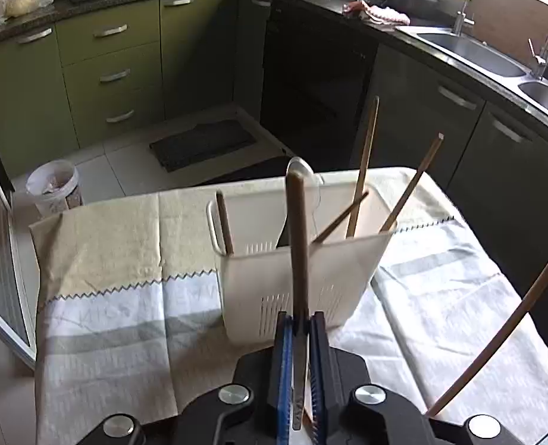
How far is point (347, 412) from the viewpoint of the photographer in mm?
75

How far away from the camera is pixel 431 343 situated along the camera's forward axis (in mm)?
373

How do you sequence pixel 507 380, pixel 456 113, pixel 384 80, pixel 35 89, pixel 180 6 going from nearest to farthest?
pixel 507 380
pixel 456 113
pixel 384 80
pixel 35 89
pixel 180 6

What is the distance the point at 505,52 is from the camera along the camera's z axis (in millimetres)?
1067

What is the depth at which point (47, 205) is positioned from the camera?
4.116 ft

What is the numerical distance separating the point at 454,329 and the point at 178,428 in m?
0.406

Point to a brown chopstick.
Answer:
[298, 249]

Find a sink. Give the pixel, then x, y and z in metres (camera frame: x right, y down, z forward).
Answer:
(480, 53), at (0.746, -0.634, 1.089)

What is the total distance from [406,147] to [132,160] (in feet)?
4.196

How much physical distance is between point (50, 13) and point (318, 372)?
64.50 inches

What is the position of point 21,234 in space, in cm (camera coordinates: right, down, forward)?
(-110.7, 4.3, 132.7)

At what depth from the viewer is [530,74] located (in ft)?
3.159

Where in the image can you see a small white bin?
(54, 187)

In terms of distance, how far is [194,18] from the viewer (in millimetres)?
1494

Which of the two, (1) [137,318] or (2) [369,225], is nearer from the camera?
(2) [369,225]

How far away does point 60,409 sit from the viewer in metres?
0.288

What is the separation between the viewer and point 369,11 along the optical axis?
1.015 meters

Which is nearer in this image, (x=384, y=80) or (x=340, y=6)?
(x=384, y=80)

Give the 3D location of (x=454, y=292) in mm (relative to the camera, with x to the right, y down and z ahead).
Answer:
(232, 89, 425)

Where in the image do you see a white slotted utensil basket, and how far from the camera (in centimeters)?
[253,291], 28.4 centimeters

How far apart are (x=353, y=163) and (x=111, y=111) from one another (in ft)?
3.765
